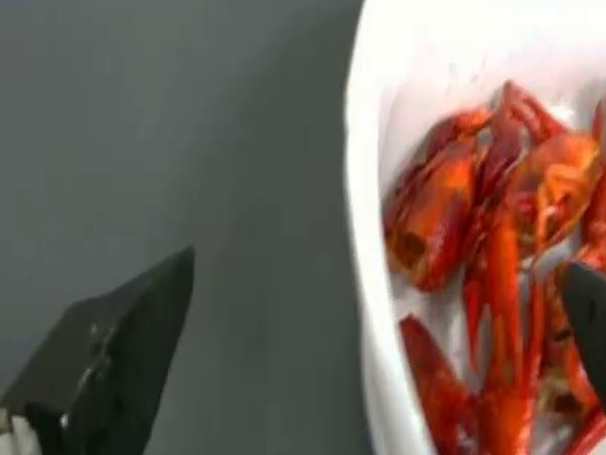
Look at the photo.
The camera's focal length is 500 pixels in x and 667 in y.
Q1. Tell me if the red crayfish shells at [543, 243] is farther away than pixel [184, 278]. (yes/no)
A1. yes

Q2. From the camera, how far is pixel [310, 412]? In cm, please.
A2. 18.7 centimetres

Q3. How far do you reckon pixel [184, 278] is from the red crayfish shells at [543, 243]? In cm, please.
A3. 12.6 centimetres

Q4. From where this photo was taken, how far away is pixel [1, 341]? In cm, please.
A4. 18.5 centimetres

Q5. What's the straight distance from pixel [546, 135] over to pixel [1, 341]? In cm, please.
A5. 21.6 centimetres

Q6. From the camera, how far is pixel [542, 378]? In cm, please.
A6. 16.2 centimetres

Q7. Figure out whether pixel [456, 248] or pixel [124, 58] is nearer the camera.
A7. pixel [456, 248]

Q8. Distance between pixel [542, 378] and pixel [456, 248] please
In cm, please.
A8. 4.4 centimetres

